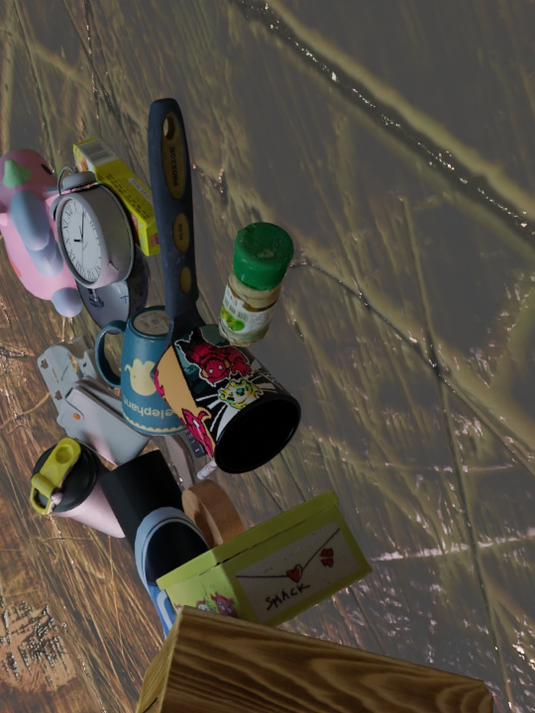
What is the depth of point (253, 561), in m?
0.77
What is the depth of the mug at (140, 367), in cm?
87.4
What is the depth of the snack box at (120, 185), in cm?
85.7
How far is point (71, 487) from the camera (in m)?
1.16
